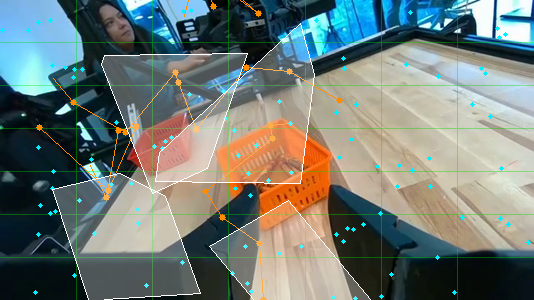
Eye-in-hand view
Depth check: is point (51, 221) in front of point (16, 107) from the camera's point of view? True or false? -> False
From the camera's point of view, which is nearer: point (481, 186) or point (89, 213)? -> point (481, 186)
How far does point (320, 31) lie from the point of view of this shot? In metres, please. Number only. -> 3.17
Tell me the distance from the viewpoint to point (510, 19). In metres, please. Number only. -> 2.72
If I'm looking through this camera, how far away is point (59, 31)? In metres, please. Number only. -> 2.35
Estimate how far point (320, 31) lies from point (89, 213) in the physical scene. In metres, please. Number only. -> 3.04
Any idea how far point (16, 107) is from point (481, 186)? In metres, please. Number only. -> 0.95
